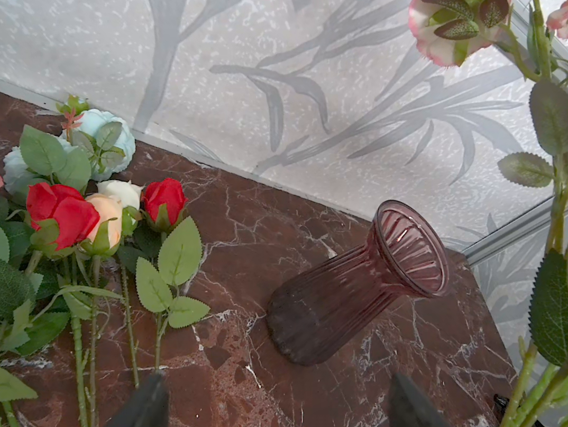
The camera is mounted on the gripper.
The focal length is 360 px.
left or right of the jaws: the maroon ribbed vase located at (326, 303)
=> right
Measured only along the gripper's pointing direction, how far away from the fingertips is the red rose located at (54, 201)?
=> 0.207 meters
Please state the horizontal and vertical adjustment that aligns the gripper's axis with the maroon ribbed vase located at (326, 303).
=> right by 0.057 meters, then down by 0.186 meters
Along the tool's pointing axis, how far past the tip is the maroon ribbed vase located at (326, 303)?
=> 0.231 meters
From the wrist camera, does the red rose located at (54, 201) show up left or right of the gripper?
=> left
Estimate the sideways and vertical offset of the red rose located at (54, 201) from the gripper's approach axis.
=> left by 0.185 meters, then down by 0.055 meters
